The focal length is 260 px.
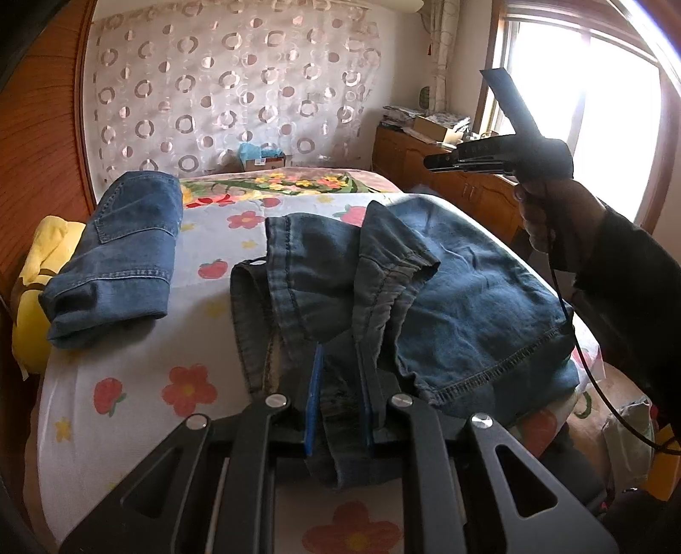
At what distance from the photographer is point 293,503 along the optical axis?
112 mm

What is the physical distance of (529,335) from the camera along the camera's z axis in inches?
7.18

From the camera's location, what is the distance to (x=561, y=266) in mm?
189

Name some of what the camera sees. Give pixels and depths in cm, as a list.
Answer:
- jeans (446, 298): 20.1 cm
- bed (128, 374): 15.1 cm

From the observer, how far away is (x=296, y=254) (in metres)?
0.196

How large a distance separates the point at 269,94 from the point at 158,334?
1.989m

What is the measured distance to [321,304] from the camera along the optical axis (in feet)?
0.566

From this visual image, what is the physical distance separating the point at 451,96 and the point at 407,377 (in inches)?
92.09

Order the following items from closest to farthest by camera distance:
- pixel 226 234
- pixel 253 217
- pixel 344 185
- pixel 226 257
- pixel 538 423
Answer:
pixel 538 423 → pixel 226 257 → pixel 226 234 → pixel 253 217 → pixel 344 185

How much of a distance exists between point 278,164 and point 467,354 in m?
1.863

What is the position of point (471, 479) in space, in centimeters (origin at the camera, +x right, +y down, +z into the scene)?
(3.7, 5.4, 5.0)

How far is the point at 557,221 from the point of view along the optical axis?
183 millimetres

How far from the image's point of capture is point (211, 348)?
0.189 m

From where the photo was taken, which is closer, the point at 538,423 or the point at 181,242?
the point at 538,423

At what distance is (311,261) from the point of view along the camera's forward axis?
0.636ft

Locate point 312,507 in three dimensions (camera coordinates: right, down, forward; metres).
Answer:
(-0.016, 0.133, 0.112)

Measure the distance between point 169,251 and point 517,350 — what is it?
33.7 centimetres

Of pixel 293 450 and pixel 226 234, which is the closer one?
pixel 293 450
